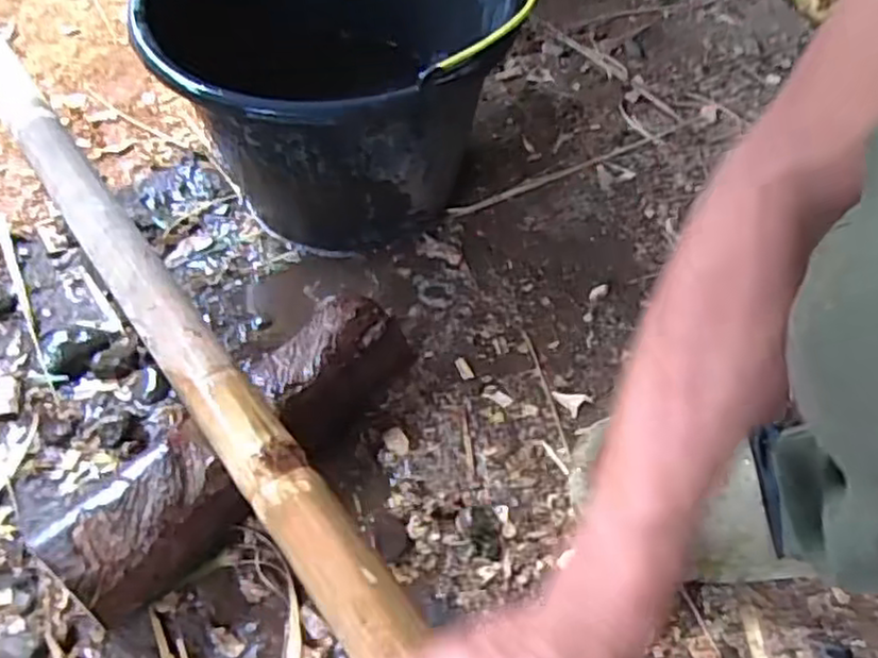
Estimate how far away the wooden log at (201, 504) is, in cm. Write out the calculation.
Edges: (40, 563), (405, 337)
Physical size: about 29.3 cm
Size in pixels = sqrt((405 - 40)^2 + (563 - 337)^2) = 429 px
Focal length: about 740 px
Distance from the camera = focal length * physical size / size in pixels = 740 * 29.3 / 429 = 50.5 cm
